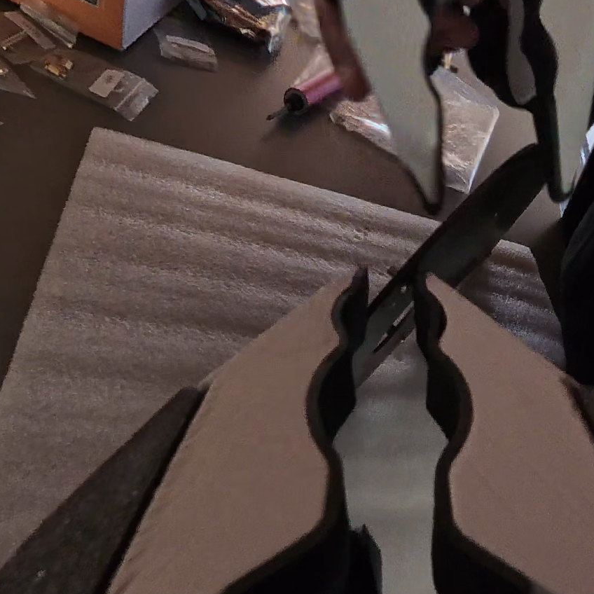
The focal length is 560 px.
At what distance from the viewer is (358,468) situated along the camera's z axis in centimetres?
25.8

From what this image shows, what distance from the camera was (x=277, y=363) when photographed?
10.2 centimetres

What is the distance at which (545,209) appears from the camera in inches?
18.93

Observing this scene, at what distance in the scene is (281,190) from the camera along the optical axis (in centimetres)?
37.6

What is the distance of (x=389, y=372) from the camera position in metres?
0.302

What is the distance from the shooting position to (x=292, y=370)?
0.099 metres

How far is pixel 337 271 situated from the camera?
0.342m
